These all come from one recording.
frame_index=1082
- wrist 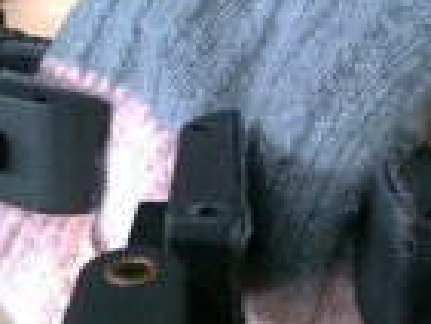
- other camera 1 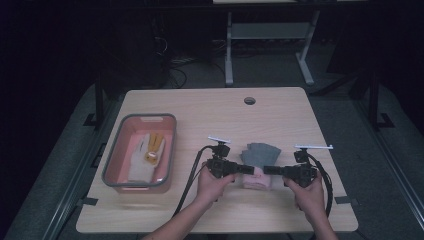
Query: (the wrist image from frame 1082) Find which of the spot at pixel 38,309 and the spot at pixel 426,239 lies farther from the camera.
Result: Farther: the spot at pixel 38,309
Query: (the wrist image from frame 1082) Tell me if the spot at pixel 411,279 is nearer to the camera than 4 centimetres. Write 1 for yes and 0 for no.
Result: 0
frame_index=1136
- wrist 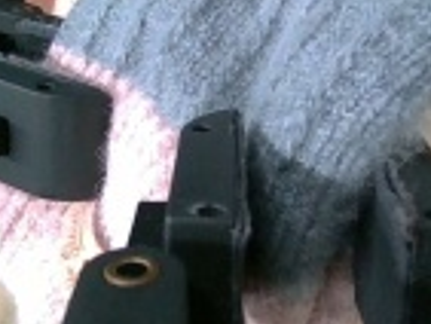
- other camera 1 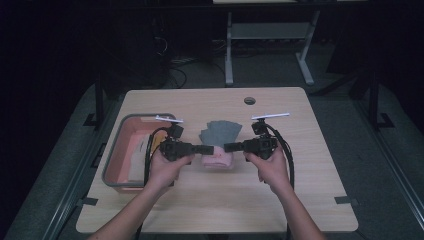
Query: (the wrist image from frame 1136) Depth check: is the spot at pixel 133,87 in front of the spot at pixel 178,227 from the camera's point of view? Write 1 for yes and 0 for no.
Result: 0
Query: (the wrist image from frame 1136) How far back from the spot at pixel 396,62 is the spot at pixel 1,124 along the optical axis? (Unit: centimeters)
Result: The gap is 4.6 centimetres.
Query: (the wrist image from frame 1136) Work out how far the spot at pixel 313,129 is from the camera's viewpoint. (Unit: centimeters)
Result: It's 9.2 centimetres away.
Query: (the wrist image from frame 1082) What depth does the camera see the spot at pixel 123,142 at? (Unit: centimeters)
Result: Estimated at 12.0 centimetres.
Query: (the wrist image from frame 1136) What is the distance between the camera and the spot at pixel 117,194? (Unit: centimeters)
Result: 12.2 centimetres from the camera.
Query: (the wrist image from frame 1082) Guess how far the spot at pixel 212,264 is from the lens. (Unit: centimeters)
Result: I'd estimate 7.3 centimetres.
